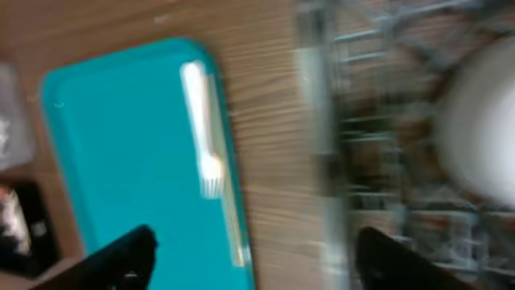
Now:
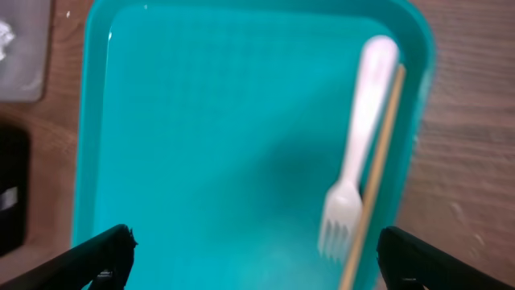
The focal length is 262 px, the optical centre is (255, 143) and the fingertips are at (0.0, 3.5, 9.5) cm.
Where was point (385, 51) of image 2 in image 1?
[192, 70]
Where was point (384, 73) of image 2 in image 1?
[197, 85]
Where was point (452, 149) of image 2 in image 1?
[251, 114]
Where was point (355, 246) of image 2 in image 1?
[226, 185]
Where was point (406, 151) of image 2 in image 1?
[226, 124]
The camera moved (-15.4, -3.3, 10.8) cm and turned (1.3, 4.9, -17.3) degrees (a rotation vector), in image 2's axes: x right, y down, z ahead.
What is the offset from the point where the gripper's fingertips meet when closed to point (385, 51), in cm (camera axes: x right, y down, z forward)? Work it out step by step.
Match in image 1: (192, 70)
Lens distortion: small
Corrected for the turn = (192, 70) rotated by (-1.3, -4.9, 17.3) degrees = (193, 56)
Parallax in x = 193 − 385 = -192 px
Pixels from centre = 193 − 255 = -62 px
Depth = (focal length × move right − pixels from centre × move ahead) ÷ parallax = (262 × (-15.4) − (-62) × 10.8) ÷ (-192) = (-4034.8 − (-669.6)) ÷ (-192) = -3365.2 ÷ (-192) = 17.5 cm
Right of the camera = (x − centre x) × depth ÷ focal length = (385 − 255) × 17.5 ÷ 262 = 8.7 cm
Down from the camera = (y − centre y) × depth ÷ focal length = (51 − 143) × 17.5 ÷ 262 = -6.1 cm
Offset = (right, down, depth) − fingertips = (8.7, -6.1, 17.5) − (0.0, 3.5, 9.5) = (8.7, -9.6, 8.0) cm
Would the fingertips close on that exact spot? no
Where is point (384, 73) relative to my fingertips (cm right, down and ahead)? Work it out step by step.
Match in image 1: (197, 85)
Lens distortion: small
Corrected for the turn = (197, 85) rotated by (-1.3, -4.9, 17.3) degrees = (193, 72)
Parallax in x = 193 − 384 = -191 px
Pixels from centre = 193 − 255 = -62 px
Depth = (focal length × move right − pixels from centre × move ahead) ÷ parallax = (262 × (-15.4) − (-62) × 10.8) ÷ (-191) = (-4034.8 − (-669.6)) ÷ (-191) = -3365.2 ÷ (-191) = 17.6 cm
Right of the camera = (x − centre x) × depth ÷ focal length = (384 − 255) × 17.6 ÷ 262 = 8.7 cm
Down from the camera = (y − centre y) × depth ÷ focal length = (73 − 143) × 17.6 ÷ 262 = -4.7 cm
Offset = (right, down, depth) − fingertips = (8.7, -4.7, 17.6) − (0.0, 3.5, 9.5) = (8.7, -8.2, 8.1) cm
Would the fingertips close on that exact spot? no
